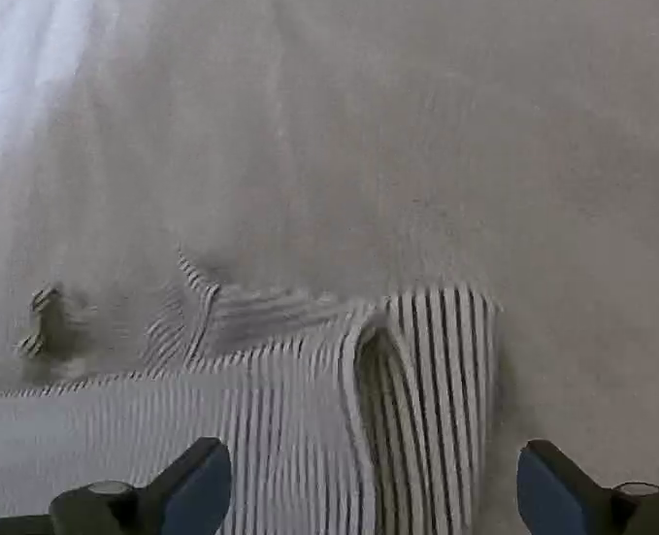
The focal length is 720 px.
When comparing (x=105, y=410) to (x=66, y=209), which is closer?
(x=105, y=410)

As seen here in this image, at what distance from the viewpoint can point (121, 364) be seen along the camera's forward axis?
0.32 m

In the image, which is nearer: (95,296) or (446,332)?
(446,332)

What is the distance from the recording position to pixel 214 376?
0.24 metres

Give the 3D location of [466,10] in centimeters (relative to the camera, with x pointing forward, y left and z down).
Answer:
(31.6, -6.2, -11.9)

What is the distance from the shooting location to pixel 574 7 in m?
0.29

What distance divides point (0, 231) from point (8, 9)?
11.59 inches

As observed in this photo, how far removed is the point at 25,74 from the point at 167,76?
0.18m

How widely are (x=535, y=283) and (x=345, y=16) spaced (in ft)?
0.60

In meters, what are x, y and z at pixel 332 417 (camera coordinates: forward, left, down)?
(0.211, -0.001, 0.044)

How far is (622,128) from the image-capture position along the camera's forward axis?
251 mm

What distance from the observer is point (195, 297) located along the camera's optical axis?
0.31 metres

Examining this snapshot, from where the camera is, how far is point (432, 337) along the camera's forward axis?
0.770 ft

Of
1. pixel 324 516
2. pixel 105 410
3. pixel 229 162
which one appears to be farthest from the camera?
pixel 229 162

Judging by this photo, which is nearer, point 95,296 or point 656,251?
point 656,251

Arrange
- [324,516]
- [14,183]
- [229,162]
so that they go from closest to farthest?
[324,516], [229,162], [14,183]

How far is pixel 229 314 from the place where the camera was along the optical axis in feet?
0.94

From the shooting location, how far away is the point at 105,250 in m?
0.36

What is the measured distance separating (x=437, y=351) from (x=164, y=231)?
166 millimetres

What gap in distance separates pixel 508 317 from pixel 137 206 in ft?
0.68

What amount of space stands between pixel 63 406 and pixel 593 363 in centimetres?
19.7

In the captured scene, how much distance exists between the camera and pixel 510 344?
0.23m

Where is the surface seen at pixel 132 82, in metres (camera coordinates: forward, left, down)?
(0.421, 0.120, -0.112)
